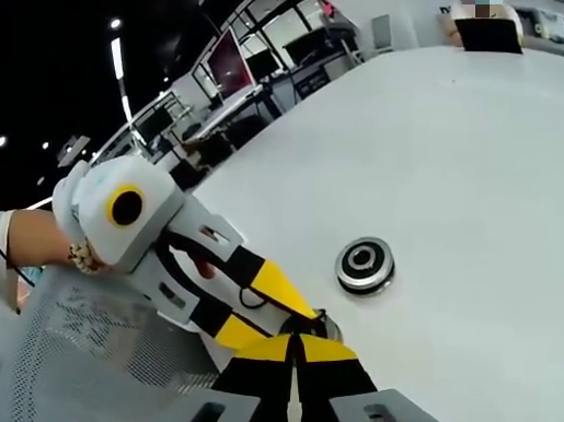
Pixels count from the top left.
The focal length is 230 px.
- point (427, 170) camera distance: 19.9 cm
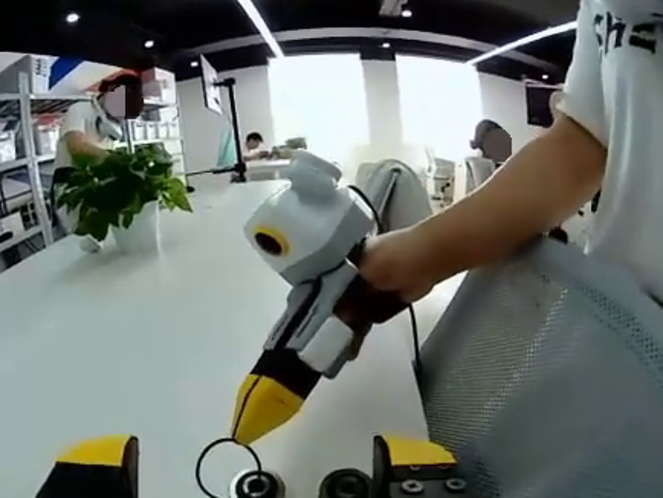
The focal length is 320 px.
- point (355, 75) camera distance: 530.9 cm
